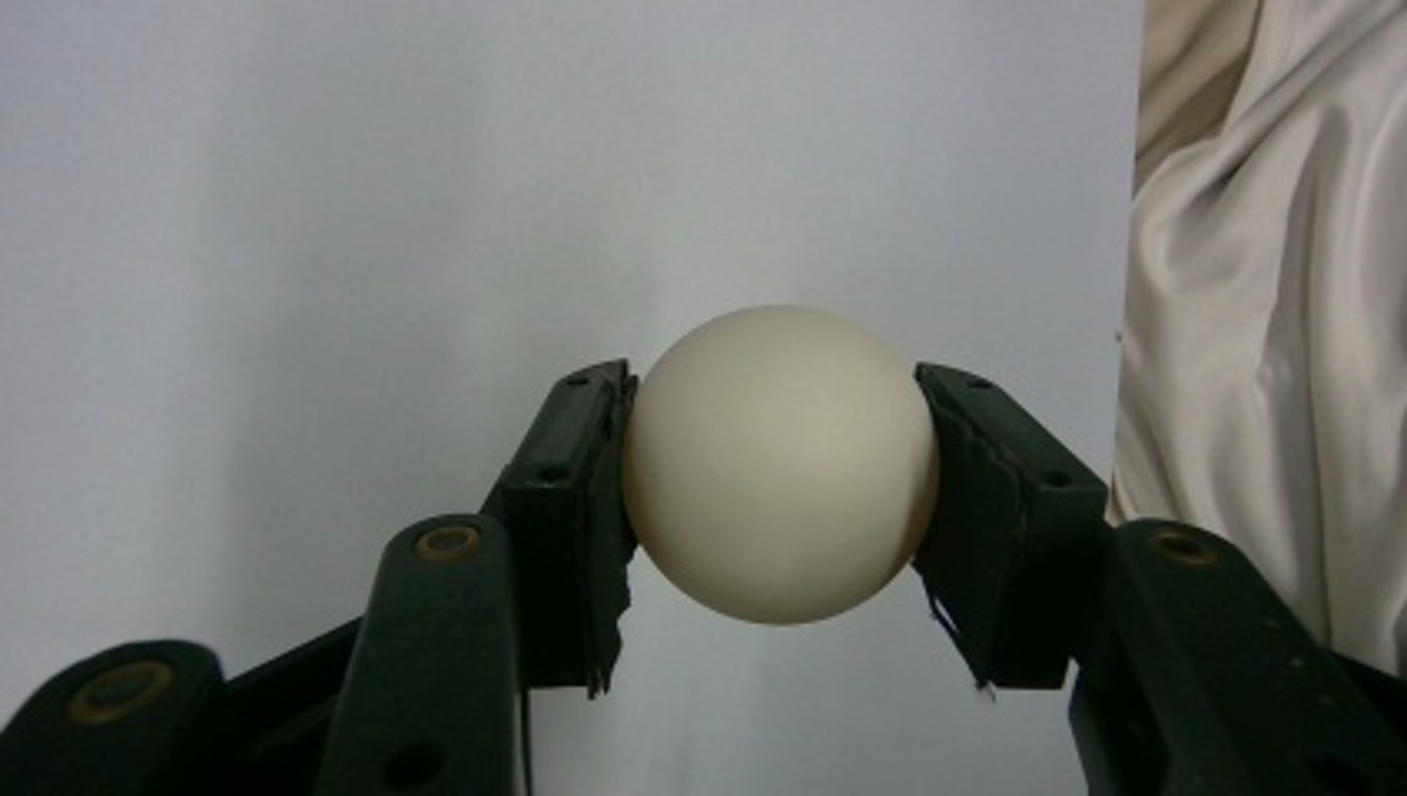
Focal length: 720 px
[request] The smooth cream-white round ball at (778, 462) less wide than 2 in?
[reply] Yes.
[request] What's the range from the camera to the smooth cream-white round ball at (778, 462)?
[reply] It's about 7.1 cm away.
